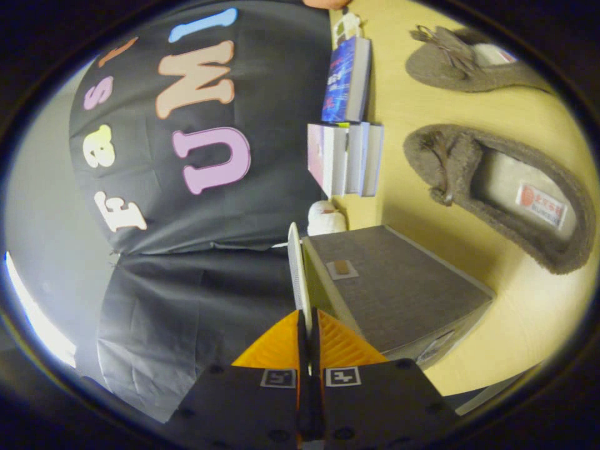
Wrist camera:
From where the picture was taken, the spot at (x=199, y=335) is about 63.5 cm away.
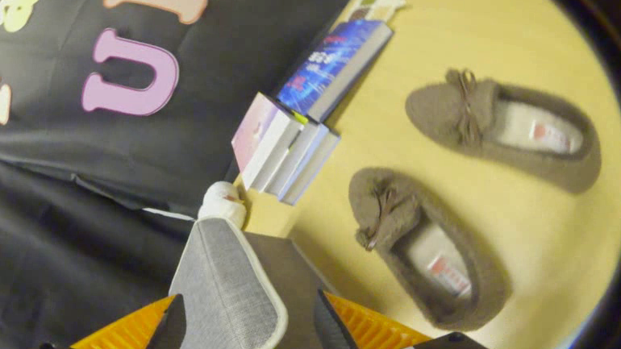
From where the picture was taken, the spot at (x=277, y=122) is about 46.4 cm away.
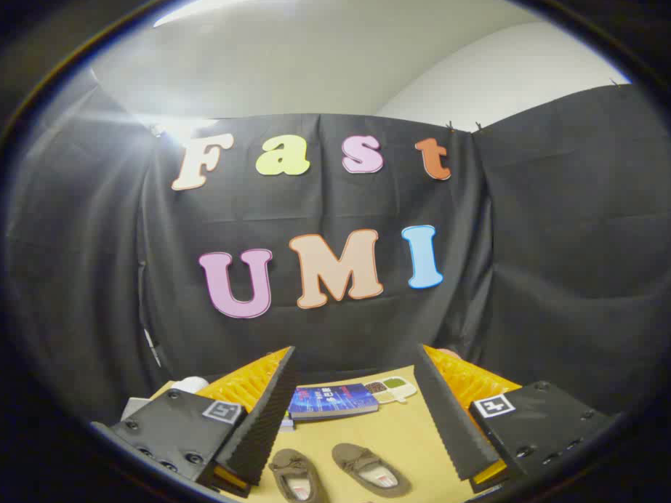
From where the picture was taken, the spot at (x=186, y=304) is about 86.0 cm away.
